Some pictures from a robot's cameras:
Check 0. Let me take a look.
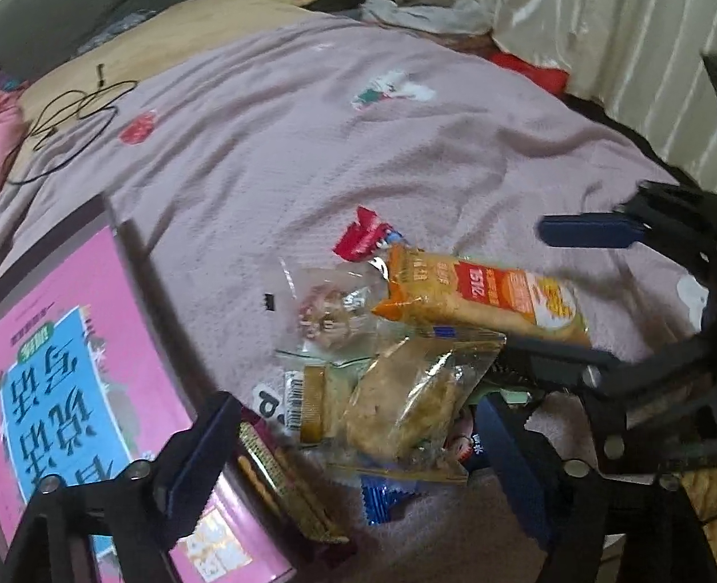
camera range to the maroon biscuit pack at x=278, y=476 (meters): 0.13
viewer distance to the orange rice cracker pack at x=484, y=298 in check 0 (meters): 0.13
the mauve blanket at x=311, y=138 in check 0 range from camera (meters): 0.28
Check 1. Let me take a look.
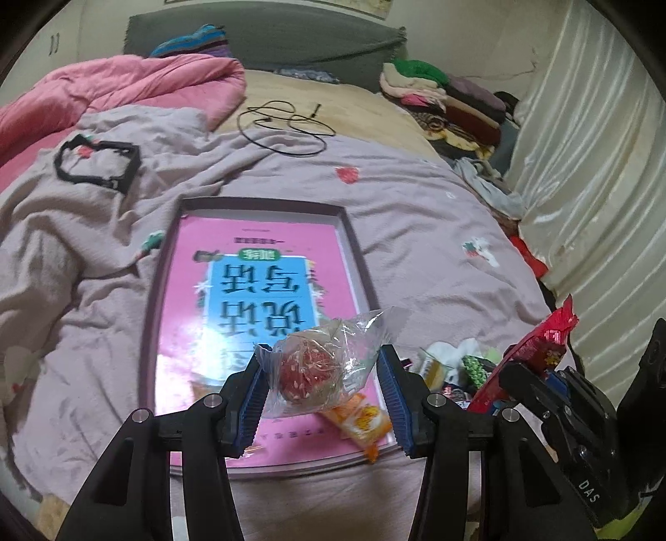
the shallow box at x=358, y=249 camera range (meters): 0.31
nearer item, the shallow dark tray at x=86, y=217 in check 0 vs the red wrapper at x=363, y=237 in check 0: red wrapper
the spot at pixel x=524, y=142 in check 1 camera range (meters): 1.20
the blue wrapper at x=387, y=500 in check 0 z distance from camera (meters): 0.13
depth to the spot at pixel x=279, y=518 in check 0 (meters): 0.12
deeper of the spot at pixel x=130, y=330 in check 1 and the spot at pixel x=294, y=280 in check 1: spot at pixel x=294, y=280 in check 1
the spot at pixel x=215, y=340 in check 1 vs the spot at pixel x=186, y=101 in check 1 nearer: spot at pixel x=215, y=340 in check 1
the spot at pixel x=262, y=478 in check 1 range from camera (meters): 0.16
